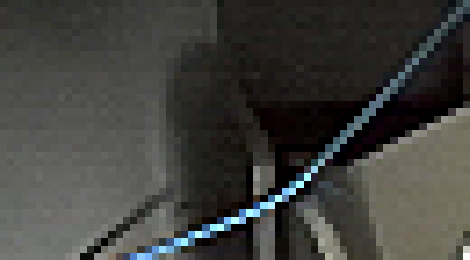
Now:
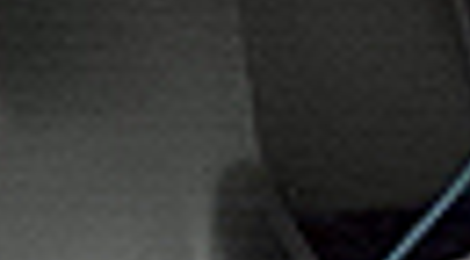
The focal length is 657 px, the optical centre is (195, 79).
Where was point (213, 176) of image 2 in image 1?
[170, 56]
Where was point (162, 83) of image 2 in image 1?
out of view
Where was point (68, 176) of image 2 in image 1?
[20, 51]
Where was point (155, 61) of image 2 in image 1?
out of view
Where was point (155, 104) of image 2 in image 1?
out of view
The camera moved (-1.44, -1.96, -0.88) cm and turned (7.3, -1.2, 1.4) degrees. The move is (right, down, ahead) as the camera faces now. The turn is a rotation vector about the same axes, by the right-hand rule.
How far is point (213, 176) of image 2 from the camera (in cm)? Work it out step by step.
In image 1: (170, 56)
Lens distortion: small
Without the rotation = (170, 56) rotated by (-7.3, 1.2, -1.4) degrees = (184, 140)
Disparity in y = 140 - 176 = -36 px
Pixels from centre = 140 - 79 = 61 px
Depth = (focal length · move down - pixels from centre · move ahead) / disparity = (657 · (-1.96) - 61 · (-0.88)) / (-36) = (-1287.72 - (-53.68)) / (-36) = -1234.04 / (-36) = 34.3 cm
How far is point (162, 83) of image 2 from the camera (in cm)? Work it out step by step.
In image 1: out of view, so can't triangulate
Depth by eye ≈ 34.3 cm
